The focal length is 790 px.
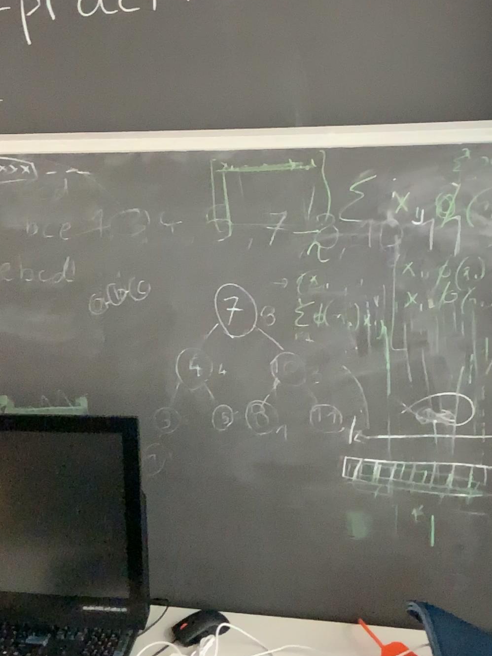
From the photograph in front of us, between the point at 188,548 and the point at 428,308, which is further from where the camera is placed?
the point at 188,548

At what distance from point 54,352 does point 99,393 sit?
119 mm

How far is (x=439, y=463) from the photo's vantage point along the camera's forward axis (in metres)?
1.43

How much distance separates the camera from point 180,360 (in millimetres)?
1513

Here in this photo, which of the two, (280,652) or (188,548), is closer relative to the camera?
(280,652)

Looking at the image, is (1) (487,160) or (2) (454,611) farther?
(2) (454,611)

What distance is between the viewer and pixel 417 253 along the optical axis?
1.35m

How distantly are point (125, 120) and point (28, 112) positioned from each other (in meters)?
0.21

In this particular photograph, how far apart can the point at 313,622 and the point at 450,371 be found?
0.56m

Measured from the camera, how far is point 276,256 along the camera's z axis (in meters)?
1.42

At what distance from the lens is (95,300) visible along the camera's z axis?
153cm

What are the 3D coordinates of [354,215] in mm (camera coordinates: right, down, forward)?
(190, -197, 1366)

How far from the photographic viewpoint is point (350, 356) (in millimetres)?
1428

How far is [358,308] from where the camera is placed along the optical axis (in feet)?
4.60

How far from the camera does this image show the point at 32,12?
155 cm

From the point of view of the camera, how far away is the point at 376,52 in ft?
4.59

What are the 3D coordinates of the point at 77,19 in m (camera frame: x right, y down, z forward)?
(-0.33, -0.60, 1.53)

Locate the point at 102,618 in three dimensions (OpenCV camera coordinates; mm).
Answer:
(-254, 518, 1437)

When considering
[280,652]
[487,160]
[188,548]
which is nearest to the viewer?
[487,160]

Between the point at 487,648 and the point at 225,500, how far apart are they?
0.57 meters

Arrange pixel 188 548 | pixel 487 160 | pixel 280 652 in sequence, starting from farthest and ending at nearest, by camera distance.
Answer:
pixel 188 548 → pixel 280 652 → pixel 487 160

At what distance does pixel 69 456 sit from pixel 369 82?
85 cm

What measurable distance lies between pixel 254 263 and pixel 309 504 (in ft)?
1.55
